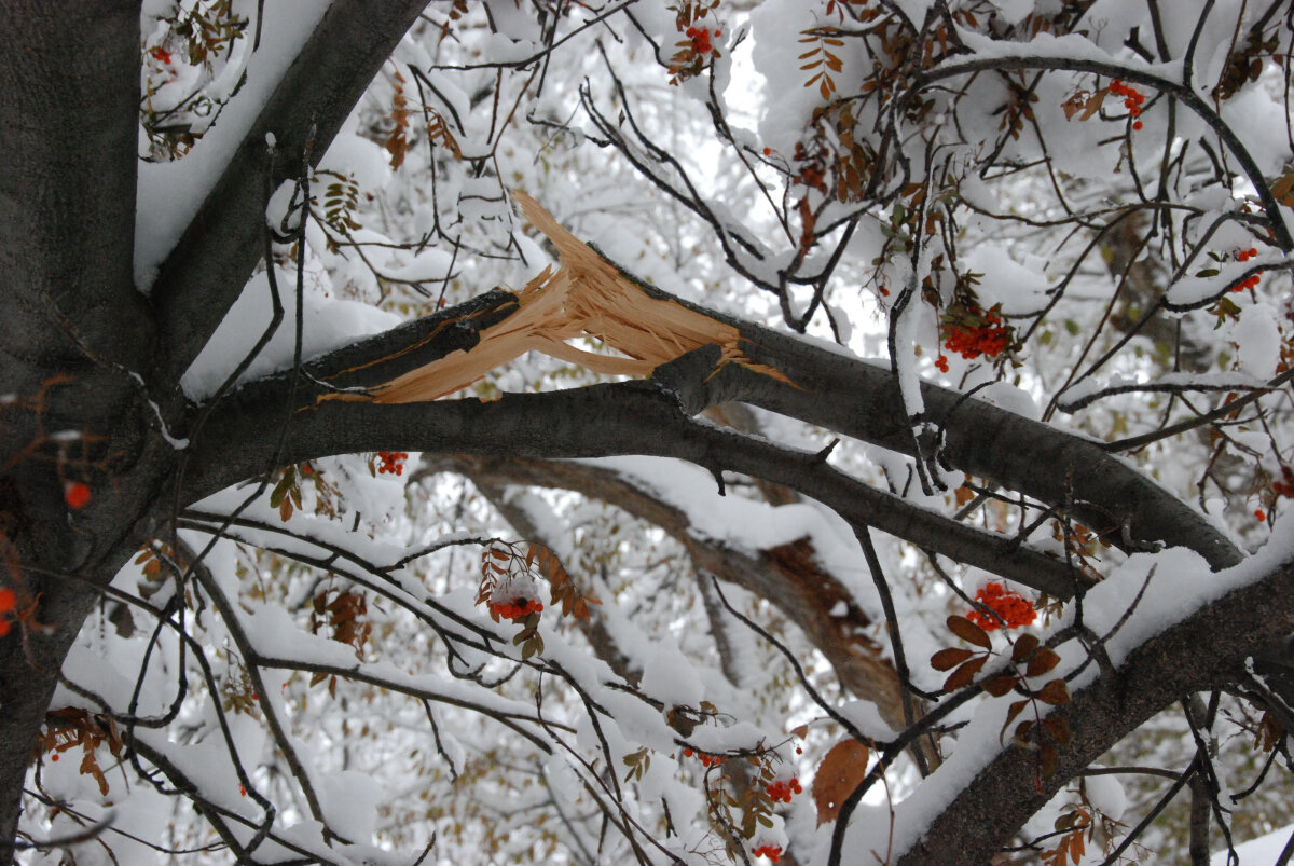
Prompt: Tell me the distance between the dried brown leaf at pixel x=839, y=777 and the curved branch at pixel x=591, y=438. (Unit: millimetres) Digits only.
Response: 380

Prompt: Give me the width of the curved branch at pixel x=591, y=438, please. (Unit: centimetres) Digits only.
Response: 6.1

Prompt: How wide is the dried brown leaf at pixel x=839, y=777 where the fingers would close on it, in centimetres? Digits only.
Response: 3.8

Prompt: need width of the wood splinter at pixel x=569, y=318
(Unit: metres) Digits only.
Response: 0.177

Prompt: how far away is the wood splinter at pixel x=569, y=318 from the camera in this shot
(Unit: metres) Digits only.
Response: 1.042

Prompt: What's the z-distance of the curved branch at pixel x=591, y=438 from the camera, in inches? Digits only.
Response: 37.3

